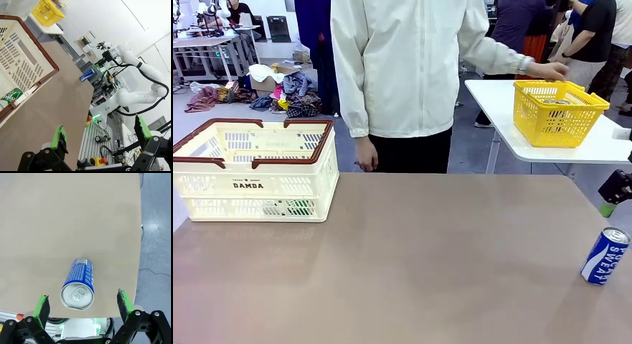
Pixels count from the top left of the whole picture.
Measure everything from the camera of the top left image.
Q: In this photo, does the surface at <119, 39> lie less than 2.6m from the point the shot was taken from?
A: Nope
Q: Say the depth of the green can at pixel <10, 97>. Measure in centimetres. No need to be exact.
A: 36
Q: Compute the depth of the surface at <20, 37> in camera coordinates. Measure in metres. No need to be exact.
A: 0.38
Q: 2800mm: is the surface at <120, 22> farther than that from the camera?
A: Yep
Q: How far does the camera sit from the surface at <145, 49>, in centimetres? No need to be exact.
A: 401
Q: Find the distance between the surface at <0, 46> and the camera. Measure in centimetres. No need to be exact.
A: 41
